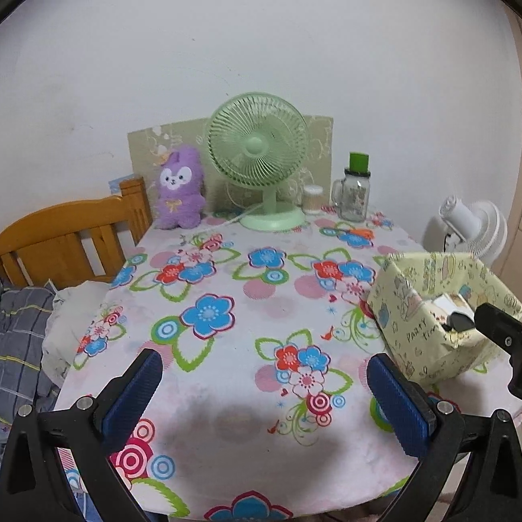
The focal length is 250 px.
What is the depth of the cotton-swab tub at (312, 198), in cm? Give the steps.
Real size: about 8.4 cm
Opposite edges: (312, 184), (312, 214)
Apparent size = 214 - 184 = 30 px
Distance = focal length * real size / apparent size = 250 * 8.4 / 30 = 70.0 cm
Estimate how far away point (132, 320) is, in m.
0.35
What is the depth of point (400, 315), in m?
0.26
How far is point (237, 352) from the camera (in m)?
0.31
